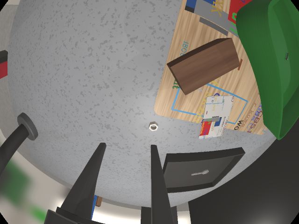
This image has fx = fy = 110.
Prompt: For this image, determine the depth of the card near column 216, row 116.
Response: about 163 mm

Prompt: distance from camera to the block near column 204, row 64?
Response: about 97 mm

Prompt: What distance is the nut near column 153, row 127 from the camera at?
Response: about 175 mm

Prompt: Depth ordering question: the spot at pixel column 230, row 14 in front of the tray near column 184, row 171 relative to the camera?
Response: yes

